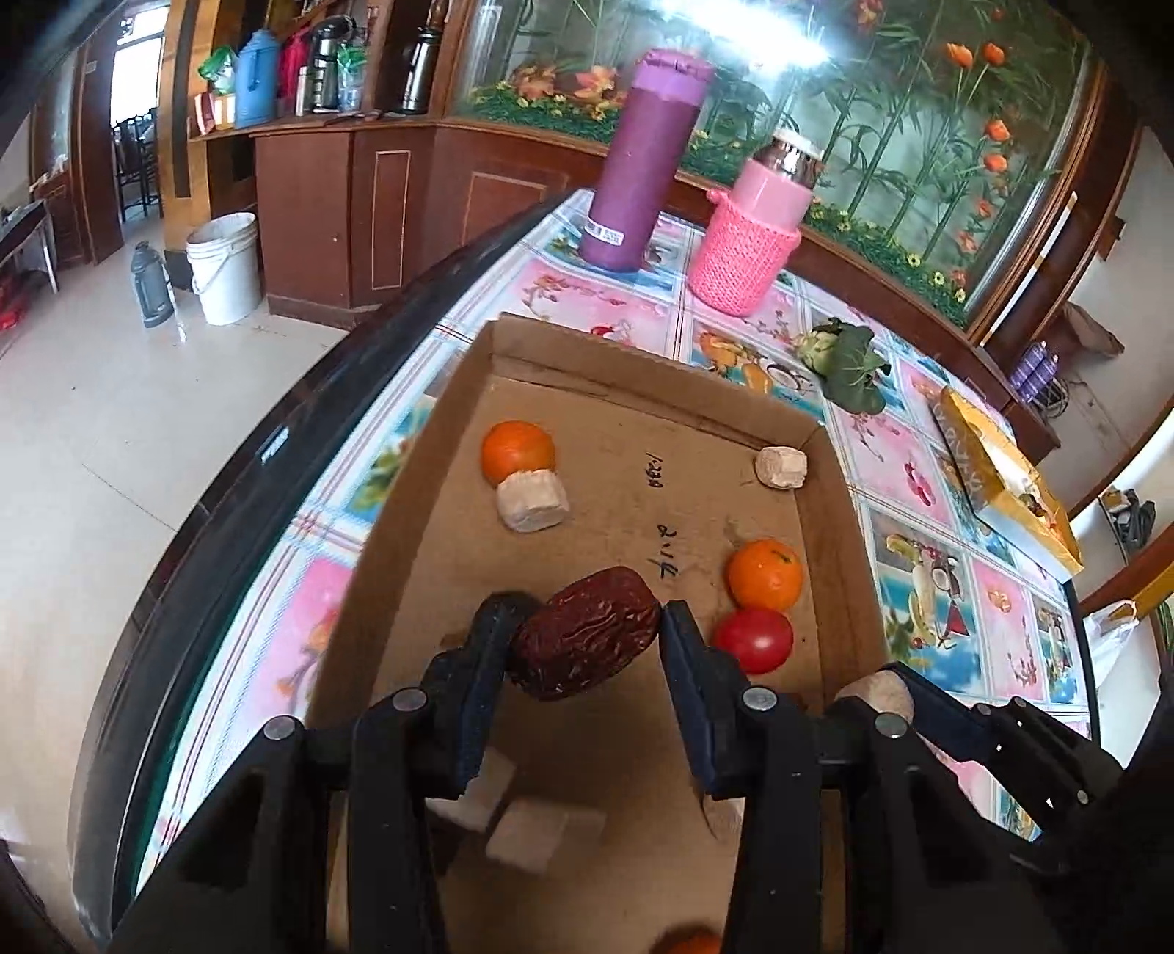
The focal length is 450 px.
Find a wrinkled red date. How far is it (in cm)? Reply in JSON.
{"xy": [585, 633], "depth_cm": 10.9}
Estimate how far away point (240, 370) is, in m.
1.12
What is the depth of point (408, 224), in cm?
113.4
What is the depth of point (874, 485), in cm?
29.2
